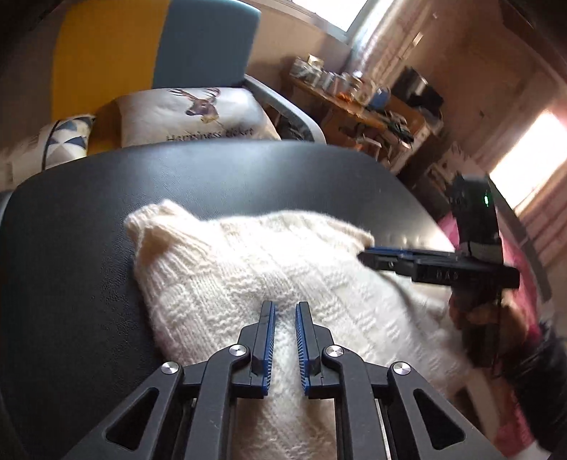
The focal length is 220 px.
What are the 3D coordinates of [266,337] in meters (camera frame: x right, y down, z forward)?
(-0.007, 0.047, 0.087)

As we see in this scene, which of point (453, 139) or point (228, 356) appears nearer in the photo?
point (228, 356)

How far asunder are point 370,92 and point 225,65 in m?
0.98

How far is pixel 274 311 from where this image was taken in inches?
4.56

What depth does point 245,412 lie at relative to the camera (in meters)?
0.07

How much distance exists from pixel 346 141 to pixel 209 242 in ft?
3.56

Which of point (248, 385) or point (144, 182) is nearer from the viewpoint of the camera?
point (248, 385)

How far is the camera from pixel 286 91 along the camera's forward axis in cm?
113.0

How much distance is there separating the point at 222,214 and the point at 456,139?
2700 millimetres

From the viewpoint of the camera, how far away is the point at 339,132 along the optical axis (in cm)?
101.6

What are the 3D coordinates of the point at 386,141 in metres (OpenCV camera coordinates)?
(0.738, -0.652, 1.368)

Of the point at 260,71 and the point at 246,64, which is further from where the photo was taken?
the point at 260,71

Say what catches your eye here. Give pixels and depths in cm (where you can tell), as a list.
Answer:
- deer-print cushion (191,112): 52.5 cm
- black leather table (87,231)
- folded cream knit sweater (248,270): 13.3 cm
- triangle-patterned cushion (65,141)
- cluttered wooden desk (356,102): 116.3 cm

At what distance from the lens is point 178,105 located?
1.661ft

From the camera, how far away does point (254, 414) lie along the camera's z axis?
0.246 ft

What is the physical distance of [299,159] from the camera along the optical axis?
0.40 m

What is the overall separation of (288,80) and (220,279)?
1341 millimetres

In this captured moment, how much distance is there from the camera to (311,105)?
123.4cm
